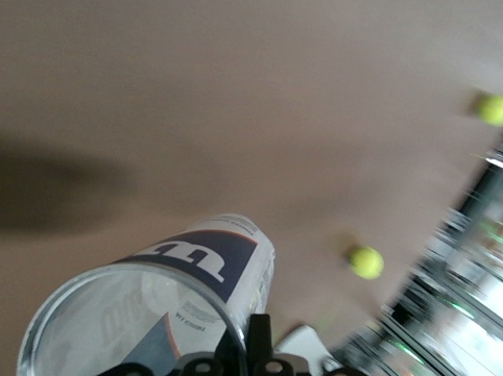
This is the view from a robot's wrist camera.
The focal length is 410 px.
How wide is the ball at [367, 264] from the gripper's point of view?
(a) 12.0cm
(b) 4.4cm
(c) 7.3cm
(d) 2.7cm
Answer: c
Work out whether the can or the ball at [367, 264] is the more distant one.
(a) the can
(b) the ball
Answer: b
